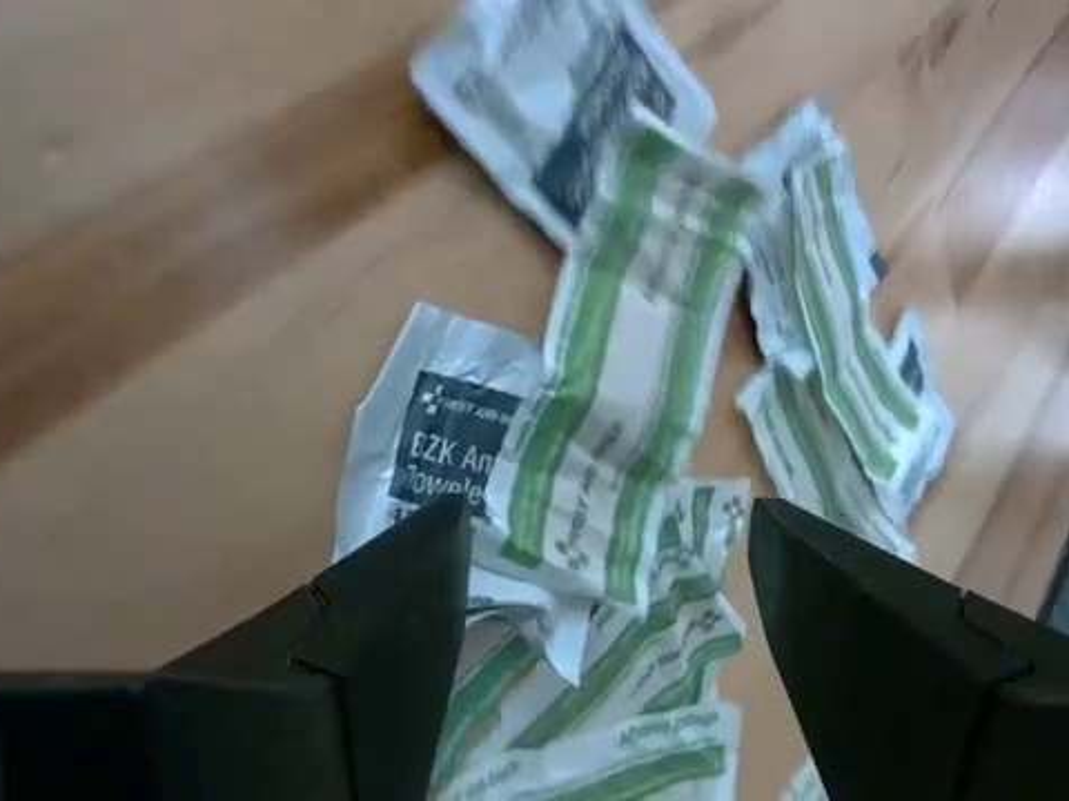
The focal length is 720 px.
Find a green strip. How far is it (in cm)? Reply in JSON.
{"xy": [593, 299], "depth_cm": 12.3}
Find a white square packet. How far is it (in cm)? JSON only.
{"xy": [540, 67], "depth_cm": 11.7}
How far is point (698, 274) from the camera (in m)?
0.132
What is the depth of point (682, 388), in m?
0.130
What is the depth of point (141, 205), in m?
0.083
